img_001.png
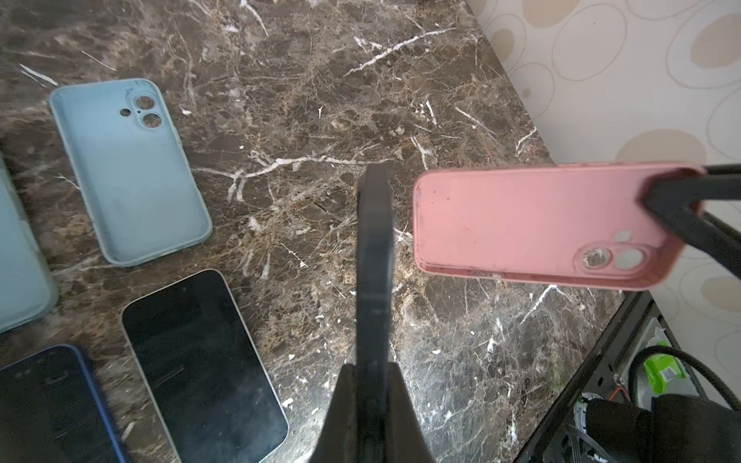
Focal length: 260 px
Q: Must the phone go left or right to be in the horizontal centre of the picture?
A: right
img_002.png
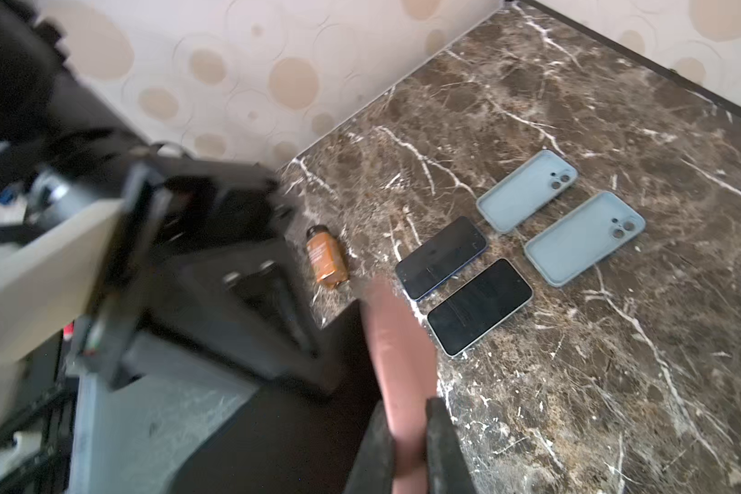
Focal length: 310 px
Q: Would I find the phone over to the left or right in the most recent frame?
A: right
